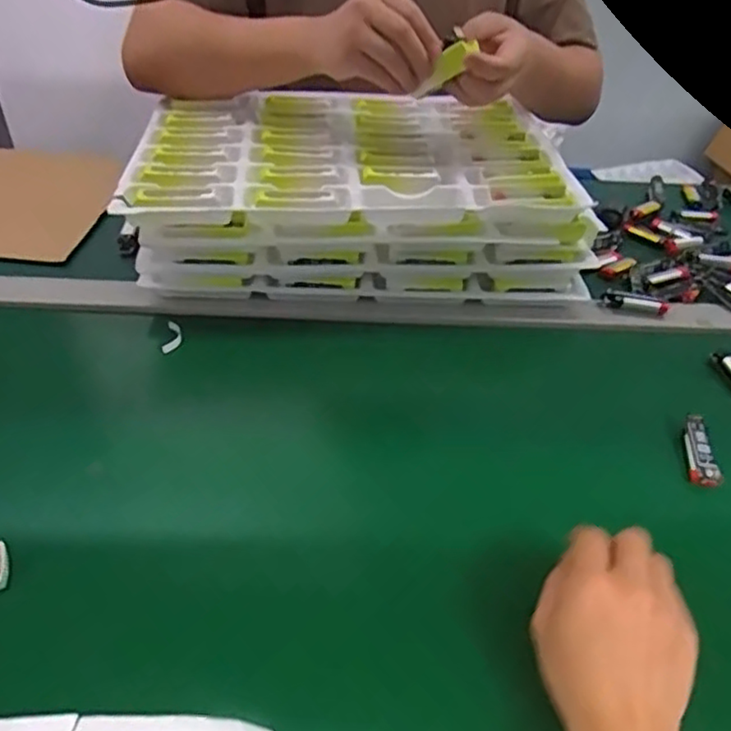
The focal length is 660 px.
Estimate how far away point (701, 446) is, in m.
0.535
